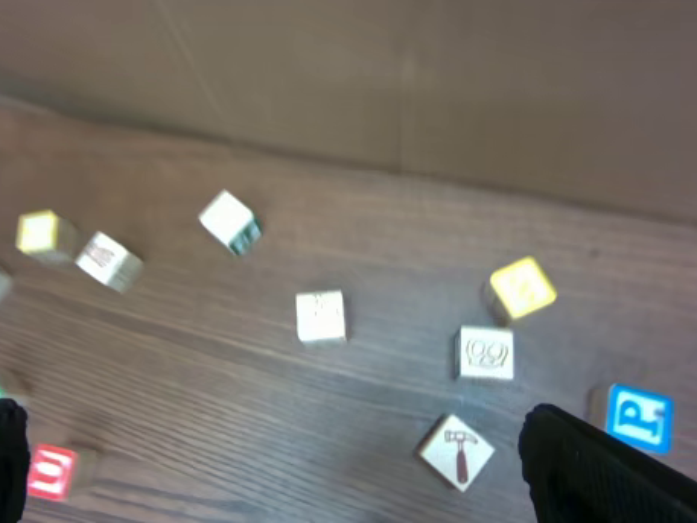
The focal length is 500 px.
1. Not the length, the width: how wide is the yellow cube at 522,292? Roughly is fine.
4 centimeters.
